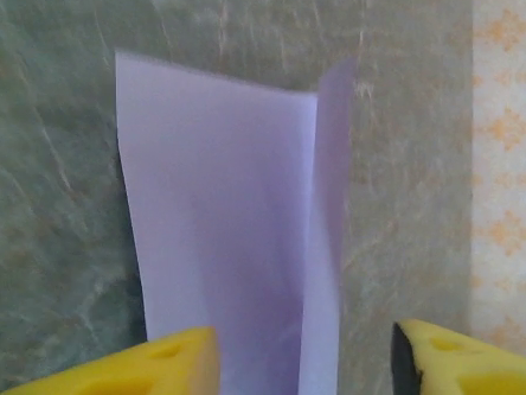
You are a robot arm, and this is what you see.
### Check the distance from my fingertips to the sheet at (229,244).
Approx. 0.069 meters.

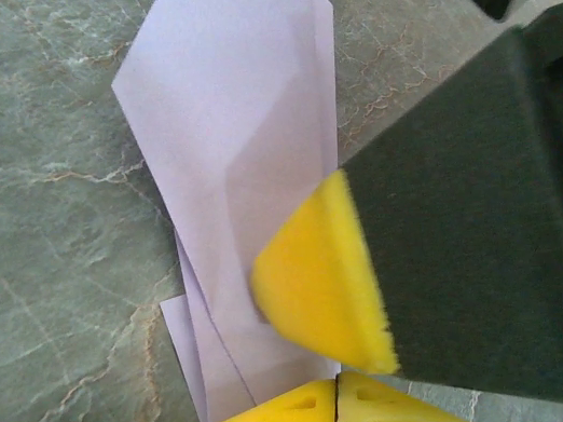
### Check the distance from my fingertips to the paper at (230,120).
Approx. 0.075 meters.

